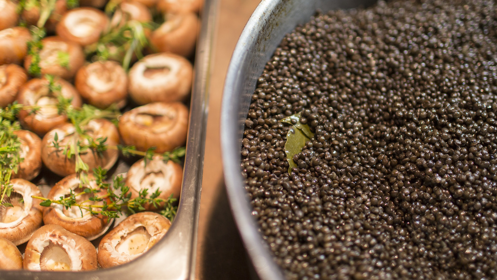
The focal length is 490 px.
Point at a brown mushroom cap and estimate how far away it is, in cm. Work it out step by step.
Location: (74, 138)
Opposite edges: (42, 154), (119, 138)
Apparent span = √((119 − 42)² + (154 − 138)²) = 79 px
Real span ≈ 4.6 cm
Distance = focal length × real span / apparent span = 490 × 4.6 / 79 = 28.5 cm
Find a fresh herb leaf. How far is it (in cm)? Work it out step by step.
Location: (295, 138)
Opposite edges: (290, 173), (298, 114)
Apparent span = √((298 − 290)² + (173 − 114)²) = 60 px
Real span ≈ 3.3 cm
Distance = focal length × real span / apparent span = 490 × 3.3 / 60 = 26.9 cm
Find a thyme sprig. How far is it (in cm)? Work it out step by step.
Location: (110, 198)
Opposite edges: (34, 196), (174, 202)
Apparent span = √((174 − 34)² + (202 − 196)²) = 140 px
Real span ≈ 7.8 cm
Distance = focal length × real span / apparent span = 490 × 7.8 / 140 = 27.3 cm
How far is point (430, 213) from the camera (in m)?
0.25
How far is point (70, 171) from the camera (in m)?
0.28
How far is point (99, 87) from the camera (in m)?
0.30
